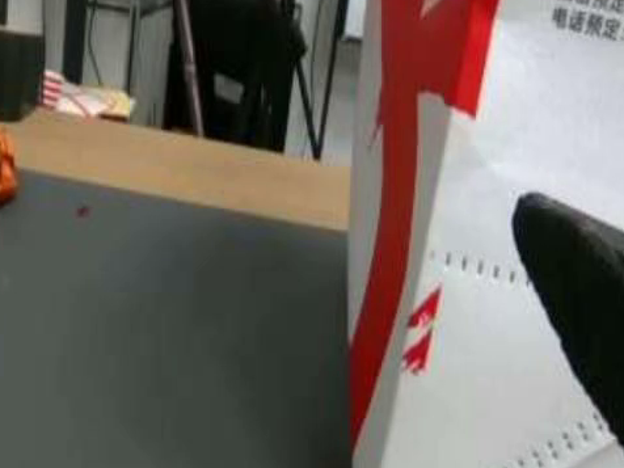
What's the depth of the spot at pixel (608, 249) in this frame? In centimetres, please. Format: JSON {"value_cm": 10.6}
If you measured from the camera, would the spot at pixel (471, 388) or the spot at pixel (366, 348) be closer? Format: JSON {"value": "spot at pixel (471, 388)"}
Find the distance between the spot at pixel (291, 265) and the camera. In centimetres, please. Format: JSON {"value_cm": 49.3}
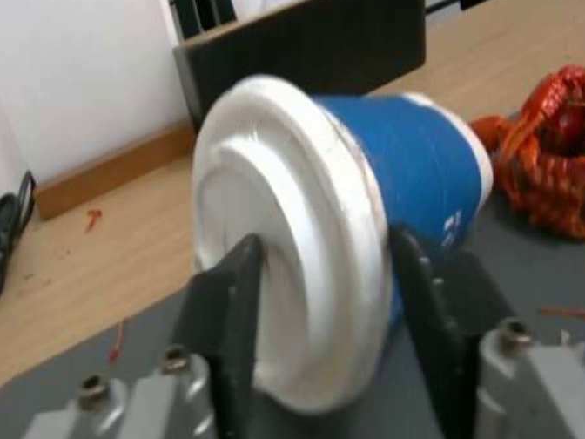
What's the depth of the spot at pixel (156, 323) in this frame? In centimetres, please. Format: JSON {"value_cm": 23.2}
If you measured from the camera, would the spot at pixel (460, 307) or the spot at pixel (200, 50) be closer? Format: JSON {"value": "spot at pixel (460, 307)"}
Find the distance between the spot at pixel (560, 359) and the camera. In centimetres, please. Format: JSON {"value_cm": 6.9}
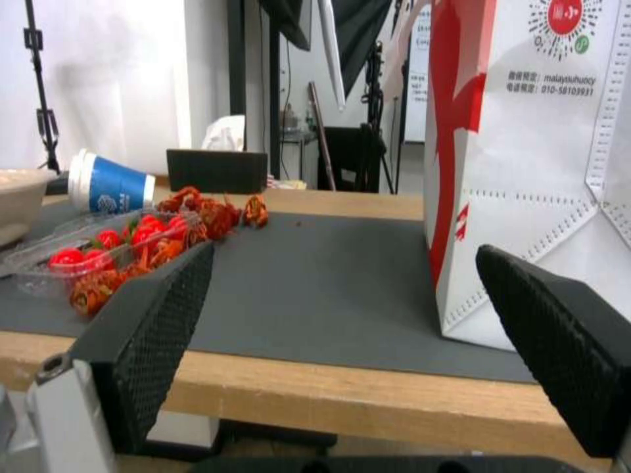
What's the depth of the spot at pixel (412, 274) in this frame? In centimetres, please. Format: JSON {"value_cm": 39.4}
If you measured from the camera, would the spot at pixel (593, 416) or the spot at pixel (272, 201) be closer? Format: JSON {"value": "spot at pixel (593, 416)"}
Find the distance between the spot at pixel (125, 190) and the camera. In centimetres, please. Format: JSON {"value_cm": 56.2}
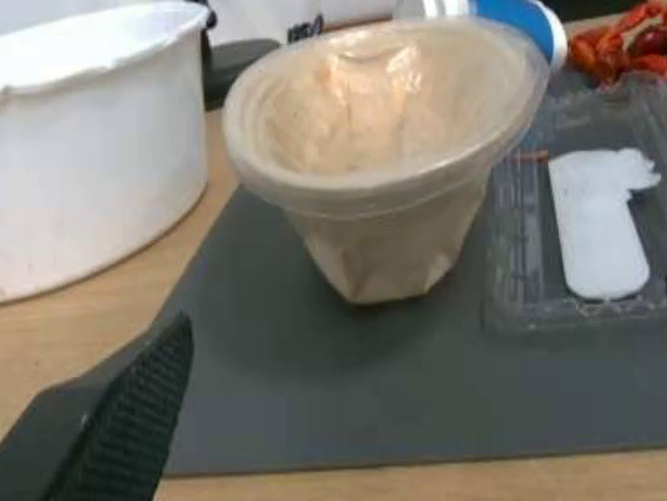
What's the depth of the spot at pixel (384, 330) in this frame? In centimetres, please. Format: JSON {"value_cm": 24.9}
If you measured from the camera, would the spot at pixel (12, 61) or the spot at pixel (403, 216) be closer? Format: JSON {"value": "spot at pixel (403, 216)"}
Find the distance between the spot at pixel (632, 351) and the camera. In centimetres, please. Format: JSON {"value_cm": 20.5}
